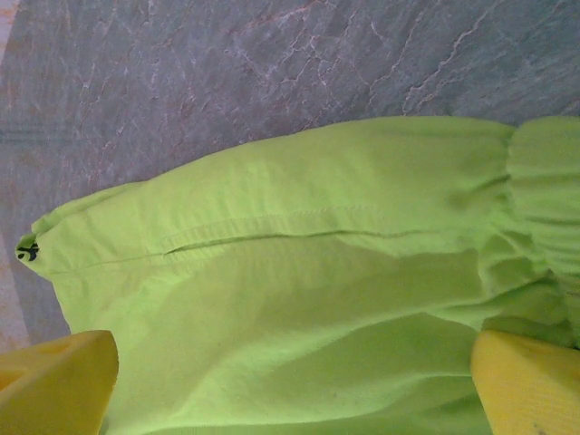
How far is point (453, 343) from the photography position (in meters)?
0.12

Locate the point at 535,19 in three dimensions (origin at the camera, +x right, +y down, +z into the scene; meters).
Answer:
(0.066, -0.053, 0.096)

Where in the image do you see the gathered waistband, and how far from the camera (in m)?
[544, 218], 0.094 m

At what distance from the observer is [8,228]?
595 millimetres

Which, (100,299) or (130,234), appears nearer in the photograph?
(130,234)

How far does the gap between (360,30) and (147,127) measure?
167mm

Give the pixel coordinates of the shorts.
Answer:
(299, 300)

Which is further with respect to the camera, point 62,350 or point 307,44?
point 307,44

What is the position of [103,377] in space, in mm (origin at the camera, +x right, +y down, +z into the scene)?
(-50, 43, 92)

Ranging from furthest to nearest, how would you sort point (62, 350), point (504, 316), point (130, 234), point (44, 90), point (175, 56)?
point (44, 90), point (130, 234), point (175, 56), point (504, 316), point (62, 350)

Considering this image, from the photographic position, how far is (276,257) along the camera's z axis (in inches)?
6.20

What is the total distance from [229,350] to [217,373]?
13mm

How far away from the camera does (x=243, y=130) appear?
179mm

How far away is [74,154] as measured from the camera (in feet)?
1.11

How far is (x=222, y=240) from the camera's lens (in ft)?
0.59

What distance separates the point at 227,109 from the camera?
184 millimetres

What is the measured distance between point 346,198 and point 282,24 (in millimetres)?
84

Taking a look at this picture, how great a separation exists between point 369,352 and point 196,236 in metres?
0.11

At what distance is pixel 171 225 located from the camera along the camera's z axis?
197 mm
